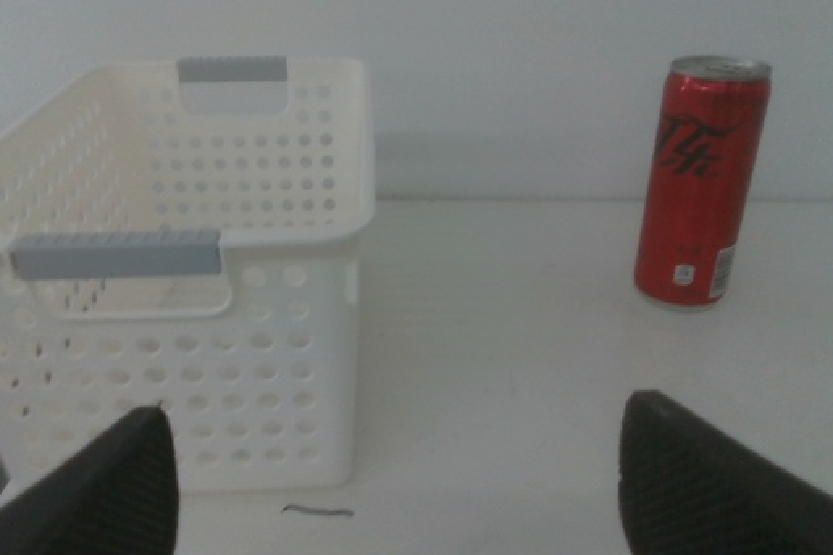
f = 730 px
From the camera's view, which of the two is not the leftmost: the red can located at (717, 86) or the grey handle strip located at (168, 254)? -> the red can
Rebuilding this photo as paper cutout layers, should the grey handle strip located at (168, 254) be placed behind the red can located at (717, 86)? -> no
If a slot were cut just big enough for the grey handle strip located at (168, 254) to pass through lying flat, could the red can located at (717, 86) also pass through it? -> no
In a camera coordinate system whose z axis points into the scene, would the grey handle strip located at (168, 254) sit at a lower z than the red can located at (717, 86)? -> yes
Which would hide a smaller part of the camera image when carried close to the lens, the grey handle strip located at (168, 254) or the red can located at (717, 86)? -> the grey handle strip
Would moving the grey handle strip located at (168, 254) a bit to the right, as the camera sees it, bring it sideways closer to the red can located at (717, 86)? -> yes
